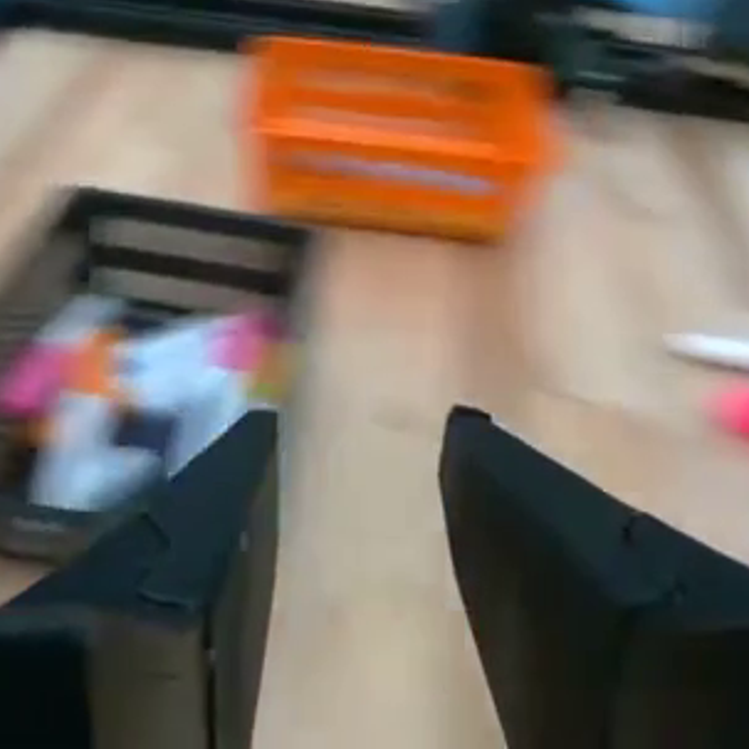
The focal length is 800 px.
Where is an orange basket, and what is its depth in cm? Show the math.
Pixel: (461, 154)
Endpoints: (251, 122), (558, 158)
Size in the image = sqrt((558 - 251)^2 + (158 - 122)^2) = 309 px
True size ≈ 14.7 cm
Depth = focal length * true size / size in the image = 800 * 14.7 / 309 = 38.1 cm
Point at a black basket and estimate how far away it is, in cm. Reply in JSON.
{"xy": [184, 258], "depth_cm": 33.8}
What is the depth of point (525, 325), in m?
0.365
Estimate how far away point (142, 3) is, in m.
0.586
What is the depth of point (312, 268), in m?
0.314
